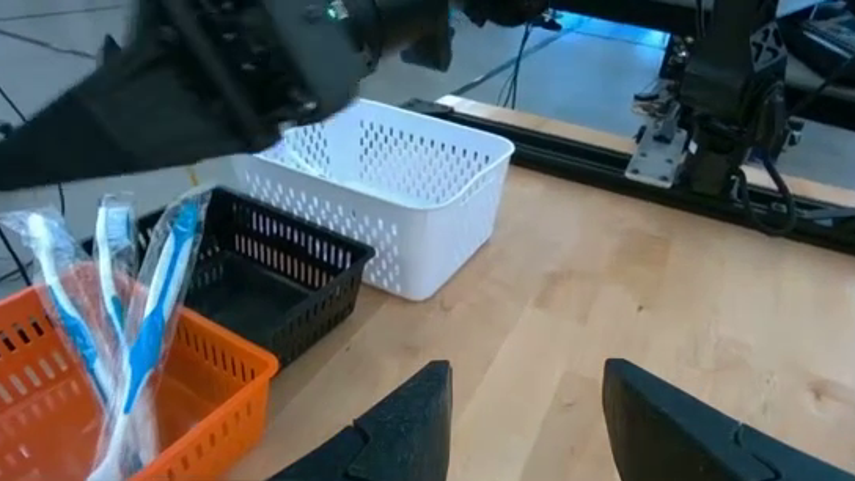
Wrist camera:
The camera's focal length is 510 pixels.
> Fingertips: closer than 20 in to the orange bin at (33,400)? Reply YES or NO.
YES.
